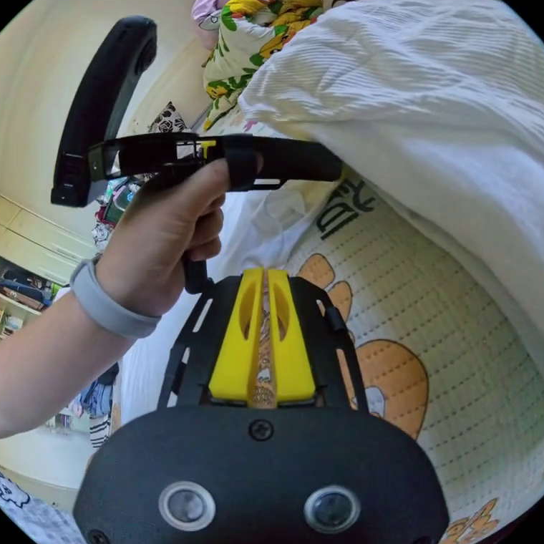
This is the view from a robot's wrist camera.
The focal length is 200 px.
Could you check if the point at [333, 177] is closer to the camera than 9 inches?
Yes
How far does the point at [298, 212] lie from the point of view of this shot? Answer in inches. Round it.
About 6 inches.
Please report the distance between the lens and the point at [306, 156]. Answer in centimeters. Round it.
12 centimeters, roughly.
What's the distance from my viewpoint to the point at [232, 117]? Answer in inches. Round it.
About 22 inches from the camera.
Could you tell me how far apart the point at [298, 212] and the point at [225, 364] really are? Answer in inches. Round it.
About 5 inches, straight-line.
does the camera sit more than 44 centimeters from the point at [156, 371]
No
